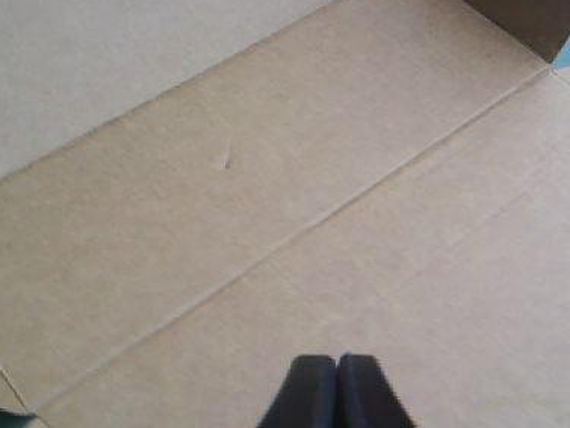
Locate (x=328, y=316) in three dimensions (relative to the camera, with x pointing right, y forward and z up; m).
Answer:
(0.017, 0.293, -0.040)

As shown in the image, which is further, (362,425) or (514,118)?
(514,118)

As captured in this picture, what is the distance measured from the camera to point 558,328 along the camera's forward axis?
0.29 meters

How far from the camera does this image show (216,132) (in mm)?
361

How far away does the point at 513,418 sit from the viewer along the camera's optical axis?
0.27 m

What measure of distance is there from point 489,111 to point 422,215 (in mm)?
82

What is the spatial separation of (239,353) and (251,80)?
0.16 m

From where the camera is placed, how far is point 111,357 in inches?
10.98

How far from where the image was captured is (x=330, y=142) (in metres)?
0.36

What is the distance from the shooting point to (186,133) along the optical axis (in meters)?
0.36

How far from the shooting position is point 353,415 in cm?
9.7

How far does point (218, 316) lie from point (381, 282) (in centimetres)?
6.8

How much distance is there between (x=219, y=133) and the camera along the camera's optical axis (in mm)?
361

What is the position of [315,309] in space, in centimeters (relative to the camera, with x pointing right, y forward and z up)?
(1.2, 29.5, -3.8)

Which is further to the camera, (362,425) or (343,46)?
(343,46)

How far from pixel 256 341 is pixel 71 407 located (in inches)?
2.70

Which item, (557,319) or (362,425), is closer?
(362,425)

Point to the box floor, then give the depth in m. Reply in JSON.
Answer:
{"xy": [224, 186], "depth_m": 0.338}
